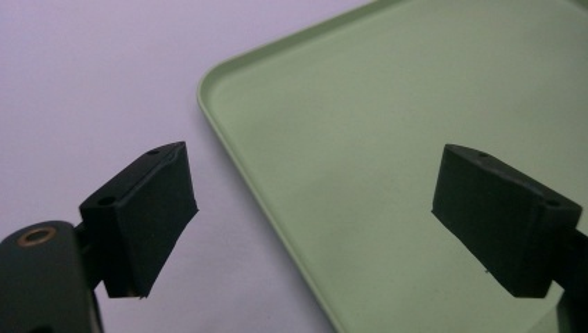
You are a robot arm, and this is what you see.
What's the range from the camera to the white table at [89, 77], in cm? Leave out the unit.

24.9

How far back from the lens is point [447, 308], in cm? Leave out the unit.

16.9

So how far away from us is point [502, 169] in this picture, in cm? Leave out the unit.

7.9

